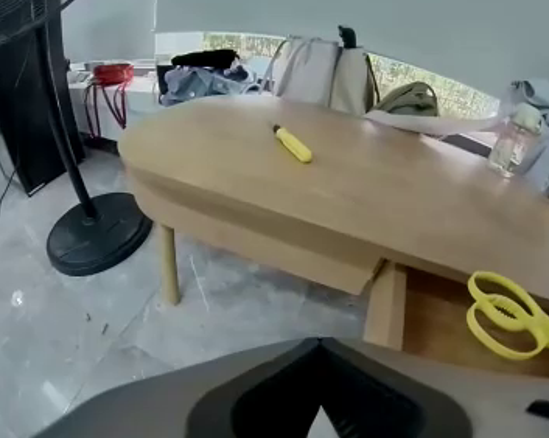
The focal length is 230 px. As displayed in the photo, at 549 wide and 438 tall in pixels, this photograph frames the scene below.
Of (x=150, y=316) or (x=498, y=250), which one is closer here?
(x=498, y=250)

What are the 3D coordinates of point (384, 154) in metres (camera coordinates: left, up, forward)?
(-0.197, 0.120, 0.388)

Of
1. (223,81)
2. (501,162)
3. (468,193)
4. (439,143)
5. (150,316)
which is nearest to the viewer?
(468,193)

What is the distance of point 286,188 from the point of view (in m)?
0.27

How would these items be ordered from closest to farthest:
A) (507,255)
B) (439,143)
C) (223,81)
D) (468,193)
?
1. (507,255)
2. (468,193)
3. (439,143)
4. (223,81)

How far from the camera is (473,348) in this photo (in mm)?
213

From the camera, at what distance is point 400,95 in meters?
0.53

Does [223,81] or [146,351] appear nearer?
[146,351]

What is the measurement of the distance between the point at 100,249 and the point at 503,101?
1.42 metres

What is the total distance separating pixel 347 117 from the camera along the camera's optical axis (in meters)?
0.56

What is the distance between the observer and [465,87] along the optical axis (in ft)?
2.06

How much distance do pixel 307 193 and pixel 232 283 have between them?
1.638 feet

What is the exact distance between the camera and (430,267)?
0.638 feet

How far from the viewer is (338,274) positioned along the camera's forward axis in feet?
0.97

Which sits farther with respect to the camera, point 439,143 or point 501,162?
point 439,143

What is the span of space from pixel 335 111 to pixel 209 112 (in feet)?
1.11

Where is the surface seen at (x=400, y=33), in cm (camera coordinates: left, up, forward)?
(-39.9, 64.5, 60.7)

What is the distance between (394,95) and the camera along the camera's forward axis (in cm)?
54.7

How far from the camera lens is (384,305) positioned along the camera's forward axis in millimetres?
220

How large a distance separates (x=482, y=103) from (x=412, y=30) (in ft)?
1.35

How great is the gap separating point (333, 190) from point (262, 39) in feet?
2.87

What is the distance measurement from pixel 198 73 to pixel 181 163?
683 mm

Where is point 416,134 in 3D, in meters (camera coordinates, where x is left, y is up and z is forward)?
(-0.374, 0.236, 0.543)
